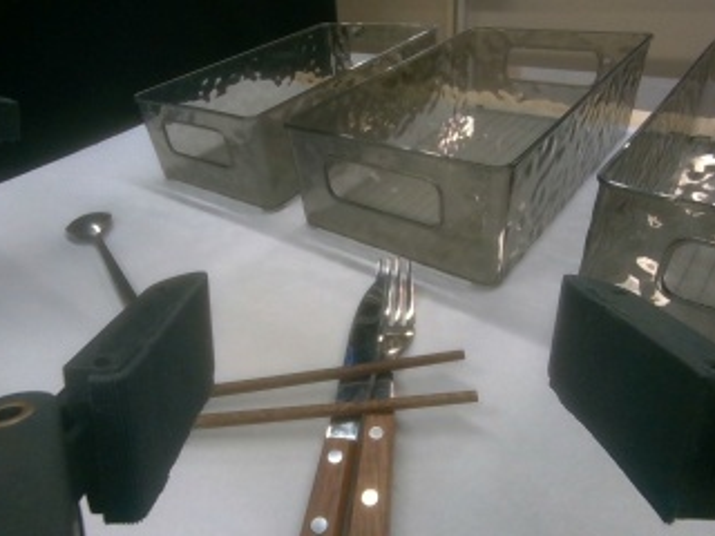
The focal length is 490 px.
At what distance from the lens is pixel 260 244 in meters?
0.34

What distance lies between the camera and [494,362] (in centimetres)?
23.9

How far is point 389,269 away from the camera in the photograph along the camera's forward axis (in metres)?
0.30

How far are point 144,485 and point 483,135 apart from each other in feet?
1.41

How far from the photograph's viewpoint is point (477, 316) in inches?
10.45

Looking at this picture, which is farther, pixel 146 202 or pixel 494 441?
pixel 146 202

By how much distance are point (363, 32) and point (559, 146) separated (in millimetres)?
342

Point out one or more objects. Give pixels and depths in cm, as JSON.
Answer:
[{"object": "wooden handles", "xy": [356, 470], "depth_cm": 19.2}, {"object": "chopsticks", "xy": [347, 369], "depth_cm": 22.9}]

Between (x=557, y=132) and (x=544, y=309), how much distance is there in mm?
97

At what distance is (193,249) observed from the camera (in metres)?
0.35

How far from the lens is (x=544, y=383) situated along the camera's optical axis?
0.746 feet

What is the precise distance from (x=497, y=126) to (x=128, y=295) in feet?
1.15

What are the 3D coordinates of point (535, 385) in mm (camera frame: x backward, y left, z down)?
(-226, -81, 54)

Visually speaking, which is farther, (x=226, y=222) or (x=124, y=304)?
(x=226, y=222)

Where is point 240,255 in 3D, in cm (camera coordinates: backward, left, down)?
(-33.5, 8.2, -0.9)

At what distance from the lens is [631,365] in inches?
2.91

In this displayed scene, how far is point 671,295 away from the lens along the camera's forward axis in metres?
0.21

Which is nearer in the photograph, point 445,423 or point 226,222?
point 445,423
